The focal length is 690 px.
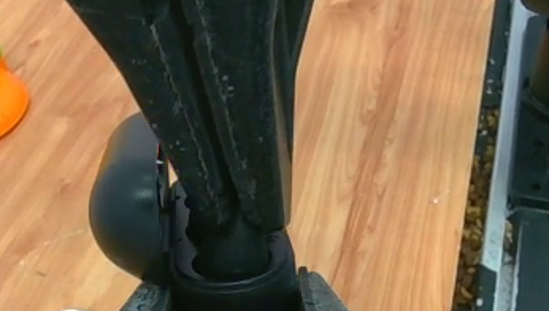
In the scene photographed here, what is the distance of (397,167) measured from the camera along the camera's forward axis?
18.06 inches

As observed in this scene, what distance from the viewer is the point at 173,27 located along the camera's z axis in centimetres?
9.1

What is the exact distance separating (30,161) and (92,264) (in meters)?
0.112

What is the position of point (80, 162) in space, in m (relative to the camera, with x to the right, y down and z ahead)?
(-0.137, 0.005, 0.478)

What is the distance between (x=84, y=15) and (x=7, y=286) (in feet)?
1.174

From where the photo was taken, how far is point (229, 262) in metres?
0.120

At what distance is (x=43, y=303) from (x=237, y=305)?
1.029 ft

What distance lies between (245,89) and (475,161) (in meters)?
0.394

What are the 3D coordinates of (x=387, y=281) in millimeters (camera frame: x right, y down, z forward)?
(65, 73, 394)

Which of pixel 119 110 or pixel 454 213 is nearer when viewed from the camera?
pixel 454 213

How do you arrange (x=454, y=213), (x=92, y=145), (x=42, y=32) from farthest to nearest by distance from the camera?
(x=42, y=32) > (x=92, y=145) > (x=454, y=213)

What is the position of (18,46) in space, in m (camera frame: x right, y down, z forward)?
(-0.220, -0.093, 0.585)

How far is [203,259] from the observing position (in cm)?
12.0

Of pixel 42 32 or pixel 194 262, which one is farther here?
pixel 42 32

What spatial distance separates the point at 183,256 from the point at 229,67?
0.043 m

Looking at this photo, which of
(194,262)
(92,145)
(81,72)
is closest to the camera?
(194,262)

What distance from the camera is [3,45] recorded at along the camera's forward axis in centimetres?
58.8

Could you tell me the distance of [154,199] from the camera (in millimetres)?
121

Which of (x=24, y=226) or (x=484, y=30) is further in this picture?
(x=484, y=30)

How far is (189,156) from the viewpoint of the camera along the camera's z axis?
10.6 cm

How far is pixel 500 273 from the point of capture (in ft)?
1.316

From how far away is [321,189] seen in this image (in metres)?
0.448

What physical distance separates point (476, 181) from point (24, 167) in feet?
1.016
